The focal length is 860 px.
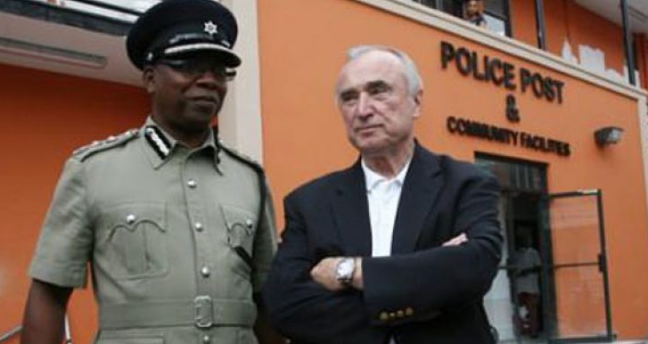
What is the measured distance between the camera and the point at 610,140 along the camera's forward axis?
12136mm

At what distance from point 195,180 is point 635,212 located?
1193cm

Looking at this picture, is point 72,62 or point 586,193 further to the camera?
point 586,193

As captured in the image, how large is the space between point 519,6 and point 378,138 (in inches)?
484

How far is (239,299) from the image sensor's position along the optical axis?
2.14 metres

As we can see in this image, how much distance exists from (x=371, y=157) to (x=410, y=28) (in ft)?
22.9

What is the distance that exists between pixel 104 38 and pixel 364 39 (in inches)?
113

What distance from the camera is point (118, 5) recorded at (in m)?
6.71

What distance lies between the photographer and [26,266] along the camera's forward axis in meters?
6.60

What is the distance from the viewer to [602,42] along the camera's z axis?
1619 cm

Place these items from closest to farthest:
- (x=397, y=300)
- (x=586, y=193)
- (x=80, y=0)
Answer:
1. (x=397, y=300)
2. (x=80, y=0)
3. (x=586, y=193)

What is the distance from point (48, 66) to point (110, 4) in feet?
2.63

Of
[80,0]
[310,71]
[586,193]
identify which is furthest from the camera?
[586,193]

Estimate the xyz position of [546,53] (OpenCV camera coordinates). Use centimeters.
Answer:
(294, -156, 1124)

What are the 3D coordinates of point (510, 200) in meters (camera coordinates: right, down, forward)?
(2.28, 0.35, 10.45)

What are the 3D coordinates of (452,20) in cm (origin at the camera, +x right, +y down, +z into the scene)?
(144, -170, 956)

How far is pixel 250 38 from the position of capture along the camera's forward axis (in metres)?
7.05

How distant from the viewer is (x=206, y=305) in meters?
2.06

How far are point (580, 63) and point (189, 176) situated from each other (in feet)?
46.0

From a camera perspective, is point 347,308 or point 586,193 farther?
point 586,193

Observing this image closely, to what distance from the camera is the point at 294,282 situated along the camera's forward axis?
209 centimetres

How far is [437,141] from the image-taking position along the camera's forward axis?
29.9ft

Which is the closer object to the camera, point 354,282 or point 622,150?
point 354,282
